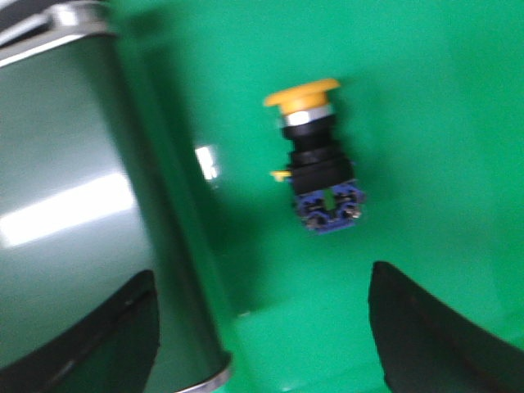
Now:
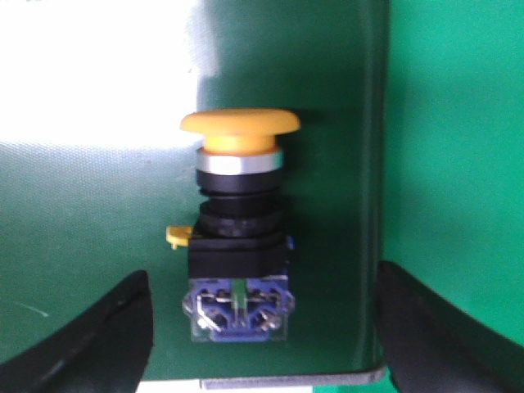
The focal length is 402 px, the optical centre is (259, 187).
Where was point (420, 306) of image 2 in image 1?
on the gripper
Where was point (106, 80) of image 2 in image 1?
out of view
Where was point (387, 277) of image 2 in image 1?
on the gripper
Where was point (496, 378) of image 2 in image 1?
on the gripper
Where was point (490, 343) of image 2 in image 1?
on the gripper
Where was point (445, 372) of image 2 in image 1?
on the gripper
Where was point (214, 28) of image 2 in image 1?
out of view
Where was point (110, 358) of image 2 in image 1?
on the gripper
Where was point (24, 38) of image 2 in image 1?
out of view
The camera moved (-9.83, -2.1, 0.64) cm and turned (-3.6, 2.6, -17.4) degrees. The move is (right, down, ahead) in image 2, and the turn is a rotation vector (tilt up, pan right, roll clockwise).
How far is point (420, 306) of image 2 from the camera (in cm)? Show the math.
In image 1: it moves with the camera, so can't triangulate
Estimated depth ≈ 8.8 cm
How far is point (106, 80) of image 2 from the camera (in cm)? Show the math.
In image 1: out of view, so can't triangulate
Estimated depth ≈ 14.4 cm
